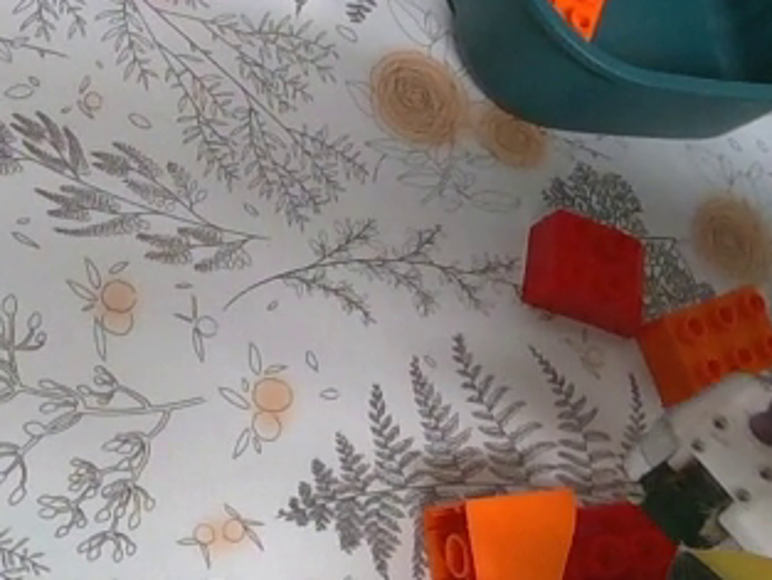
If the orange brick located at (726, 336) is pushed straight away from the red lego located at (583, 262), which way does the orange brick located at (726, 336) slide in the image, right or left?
right
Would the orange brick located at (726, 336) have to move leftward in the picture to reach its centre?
yes
